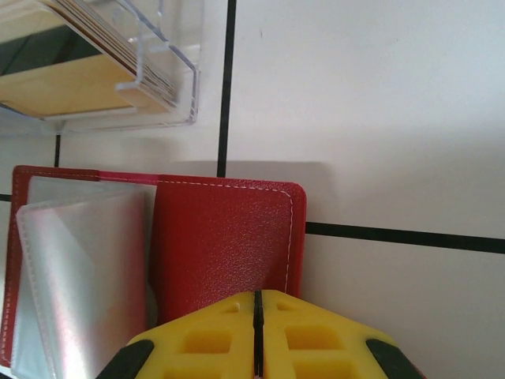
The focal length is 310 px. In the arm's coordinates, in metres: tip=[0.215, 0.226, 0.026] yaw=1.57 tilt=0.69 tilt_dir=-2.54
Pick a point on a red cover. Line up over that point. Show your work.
Red cover: at (229, 236)
Going straight down, the gripper lands at: (279, 295)
Error right in the image ≈ -0.012 m
Error up in the image ≈ 0.022 m
Image right, in the arm's axes = (cos(yaw), sin(yaw)) = (cos(1.57), sin(1.57)) = (0.001, 1.000)
Image up, in the arm's axes = (-sin(yaw), cos(yaw)) = (-1.000, 0.001)
Move = error right × image right + error up × image up = -0.012 × (0.001, 1.000) + 0.022 × (-1.000, 0.001) = (-0.022, -0.012) m
Goal = tip + move = (0.215, 0.226) + (-0.022, -0.012) = (0.193, 0.214) m
Length of the move = √((-0.022)² + (-0.012)²) = 0.025 m
Lined up already (within 0.02 m)? 0.025 ≥ 0.02, so no
